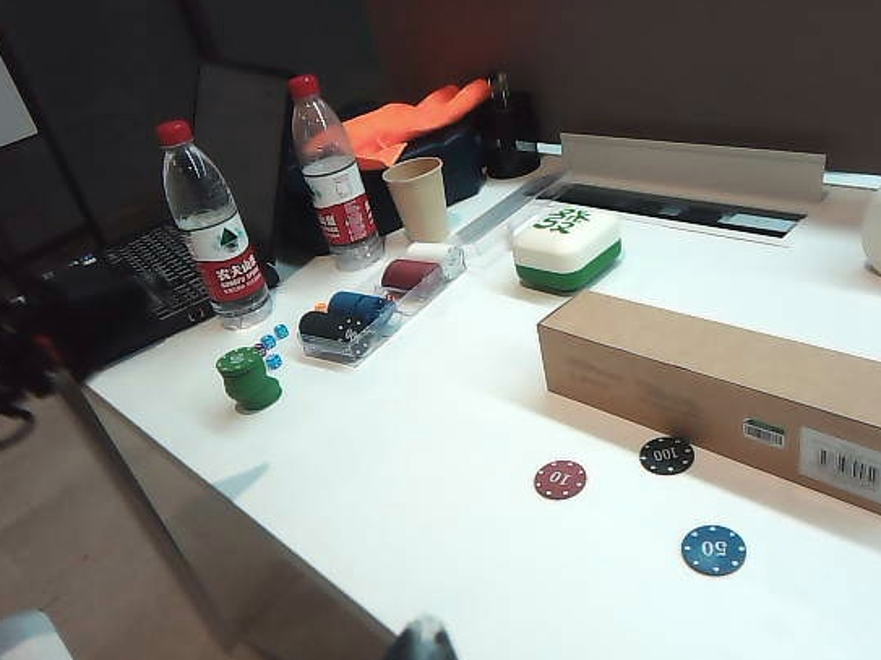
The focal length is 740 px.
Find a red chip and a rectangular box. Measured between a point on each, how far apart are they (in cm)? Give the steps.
Red chip: pixel (560, 477), depth ≈ 54.0 cm
Rectangular box: pixel (857, 428), depth ≈ 44.0 cm
Gap across the image ≈ 17.3 cm
Depth gap = 54.0 - 44.0 = 10.0 cm
Straight-line distance = √(gap across the image² + depth gap²) = √(17.3² + 10.0²) = 20.0 cm
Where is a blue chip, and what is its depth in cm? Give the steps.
Pixel: (713, 548)
Edge pixels: (682, 551), (745, 551)
Apparent span = 745 - 682 = 63 px
Real span ≈ 3.8 cm
Distance from the camera = focal length · real span / apparent span = 740 · 3.8 / 63 = 44.6 cm
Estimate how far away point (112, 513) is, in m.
1.761
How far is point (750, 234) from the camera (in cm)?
79.2
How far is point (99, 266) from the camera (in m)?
1.030
